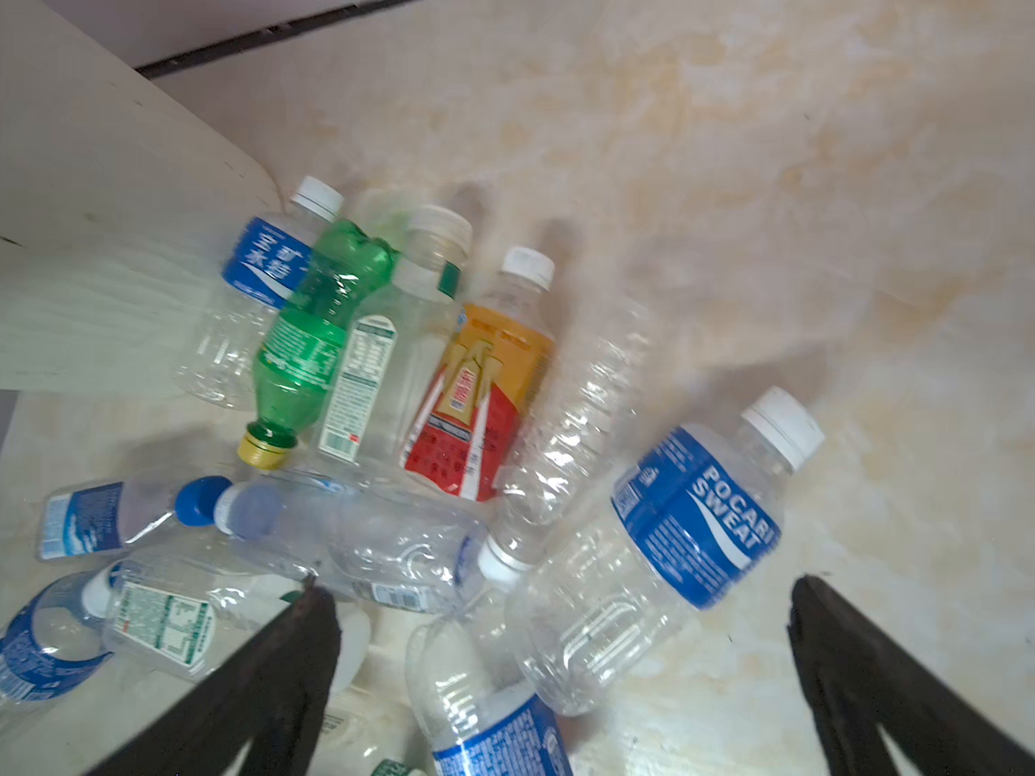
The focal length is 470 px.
Panning a tight window horizontally from the green bottle at (353, 261) toward the Pocari Sweat bottle at (662, 552): is that a pan to the left or right? Answer: right
If the Pocari Sweat bottle at (662, 552) tows the green bottle at (353, 261) behind it, which way is the pair heading in the image, left or right? Answer: right
